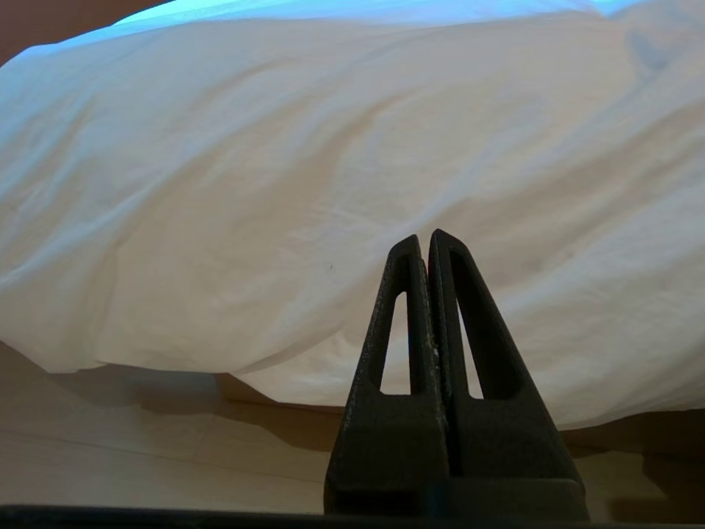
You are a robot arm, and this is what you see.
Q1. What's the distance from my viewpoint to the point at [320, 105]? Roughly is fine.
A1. Its depth is about 49 centimetres.

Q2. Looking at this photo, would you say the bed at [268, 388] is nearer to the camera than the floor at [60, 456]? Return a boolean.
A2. True

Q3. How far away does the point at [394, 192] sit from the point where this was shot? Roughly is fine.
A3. Its depth is about 45 centimetres.

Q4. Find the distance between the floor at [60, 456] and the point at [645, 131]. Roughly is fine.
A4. Approximately 102 centimetres.

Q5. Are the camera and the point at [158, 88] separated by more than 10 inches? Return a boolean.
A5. True

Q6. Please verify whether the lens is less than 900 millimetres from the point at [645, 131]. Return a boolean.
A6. True

